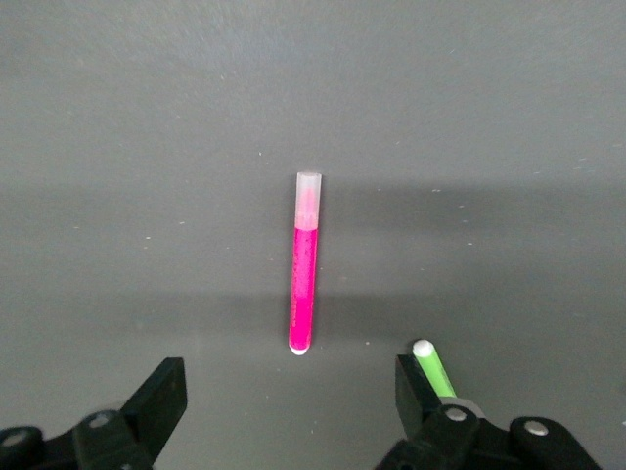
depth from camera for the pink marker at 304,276 roughly 26.1 centimeters
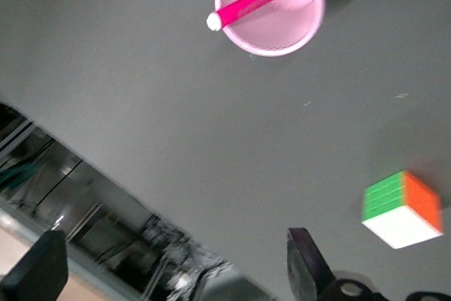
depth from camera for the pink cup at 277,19 roughly 37.3 centimeters
